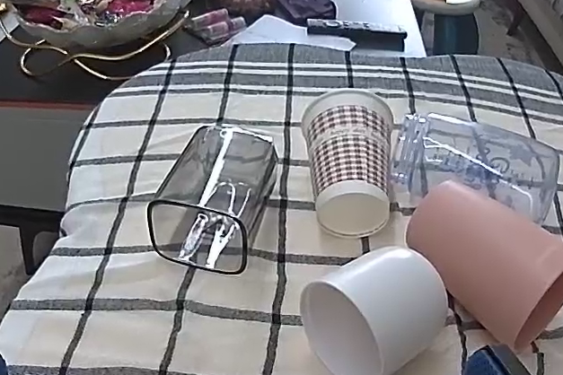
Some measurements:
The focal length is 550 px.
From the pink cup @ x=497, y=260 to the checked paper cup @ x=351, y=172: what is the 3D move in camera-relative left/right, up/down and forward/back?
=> 75 millimetres left, 53 millimetres up, 69 millimetres forward
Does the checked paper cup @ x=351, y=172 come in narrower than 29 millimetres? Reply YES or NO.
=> NO
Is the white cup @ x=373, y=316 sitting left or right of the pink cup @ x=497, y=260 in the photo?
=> Left
